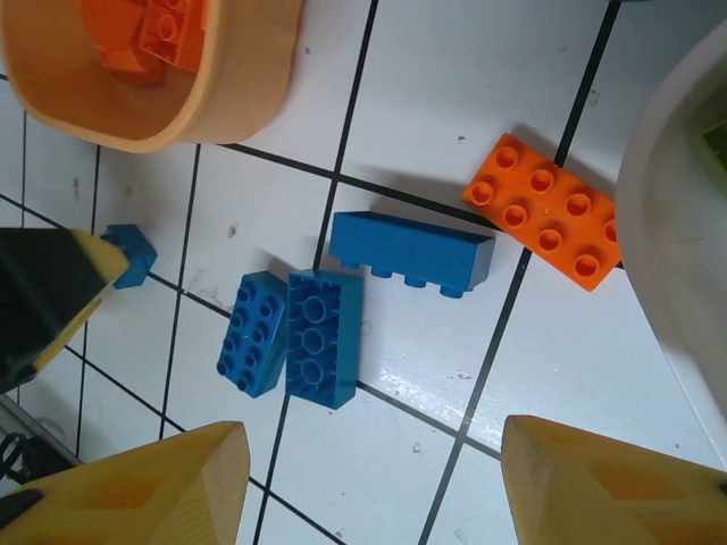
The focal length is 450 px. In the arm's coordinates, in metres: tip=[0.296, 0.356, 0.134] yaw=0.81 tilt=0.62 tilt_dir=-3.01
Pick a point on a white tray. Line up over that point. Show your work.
White tray: pixel (682, 261)
Where the gripper would land: (504, 332)
Offset right in the picture ≈ 0.064 m
Offset up in the picture ≈ 0.032 m
Picture right, in the arm's axes = (cos(yaw), sin(yaw)) = (cos(0.81), sin(0.81)) = (0.689, 0.724)
Picture up, in the arm's axes = (-sin(yaw), cos(yaw)) = (-0.724, 0.689)
Move = offset right × picture right + offset up × picture up = 0.064 × (0.689, 0.724) + 0.032 × (-0.724, 0.689) = (0.021, 0.068) m
New position = tip + move = (0.296, 0.356) + (0.021, 0.068) = (0.317, 0.424) m
Distance to move = √(0.021² + 0.068²) = 0.071 m
Lined up already (within 0.02 m)? 0.071 ≥ 0.02, so no
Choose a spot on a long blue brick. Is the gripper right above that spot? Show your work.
Long blue brick: pixel (411, 253)
Where the gripper would land: (504, 332)
Offset right in the picture ≈ -0.029 m
Offset up in the picture ≈ 0.036 m
Picture right, in the arm's axes = (cos(yaw), sin(yaw)) = (cos(0.81), sin(0.81)) = (0.689, 0.724)
Picture up, in the arm's axes = (-sin(yaw), cos(yaw)) = (-0.724, 0.689)
Move = offset right × picture right + offset up × picture up = -0.029 × (0.689, 0.724) + 0.036 × (-0.724, 0.689) = (-0.046, 0.004) m
New position = tip + move = (0.296, 0.356) + (-0.046, 0.004) = (0.250, 0.360) m
Distance to move = √((-0.046)² + 0.004²) = 0.046 m
Lined up (within 0.02 m)? 0.046 ≥ 0.02, so no
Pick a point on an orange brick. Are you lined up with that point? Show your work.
Orange brick: pixel (545, 227)
Where the gripper would land: (504, 332)
Offset right in the picture ≈ 0.019 m
Offset up in the picture ≈ 0.046 m
Picture right, in the arm's axes = (cos(yaw), sin(yaw)) = (cos(0.81), sin(0.81)) = (0.689, 0.724)
Picture up, in the arm's axes = (-sin(yaw), cos(yaw)) = (-0.724, 0.689)
Move = offset right × picture right + offset up × picture up = 0.019 × (0.689, 0.724) + 0.046 × (-0.724, 0.689) = (-0.020, 0.045) m
New position = tip + move = (0.296, 0.356) + (-0.020, 0.045) = (0.276, 0.401) m
Distance to move = √((-0.020)² + 0.045²) = 0.049 m
Lined up (within 0.02 m)? 0.049 ≥ 0.02, so no
